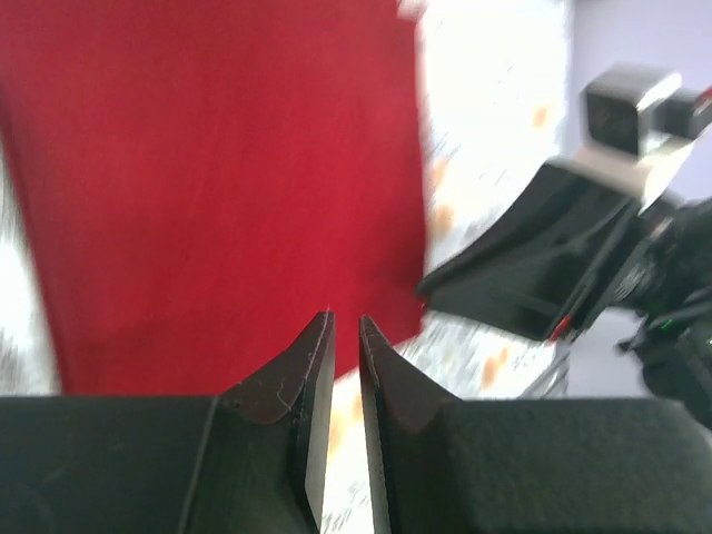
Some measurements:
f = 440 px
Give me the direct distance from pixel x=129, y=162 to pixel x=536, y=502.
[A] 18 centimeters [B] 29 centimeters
A
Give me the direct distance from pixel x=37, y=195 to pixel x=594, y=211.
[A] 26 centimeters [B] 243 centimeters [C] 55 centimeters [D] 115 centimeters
A
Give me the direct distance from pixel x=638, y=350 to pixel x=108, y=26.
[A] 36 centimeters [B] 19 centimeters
A
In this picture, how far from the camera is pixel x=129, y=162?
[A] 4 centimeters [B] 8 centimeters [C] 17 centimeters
C
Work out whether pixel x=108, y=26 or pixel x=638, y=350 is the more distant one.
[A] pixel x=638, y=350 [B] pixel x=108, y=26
A
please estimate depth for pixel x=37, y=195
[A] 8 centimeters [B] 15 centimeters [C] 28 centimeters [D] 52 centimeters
B
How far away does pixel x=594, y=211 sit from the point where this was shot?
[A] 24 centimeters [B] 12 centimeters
A
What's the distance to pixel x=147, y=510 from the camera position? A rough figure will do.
3 centimeters.
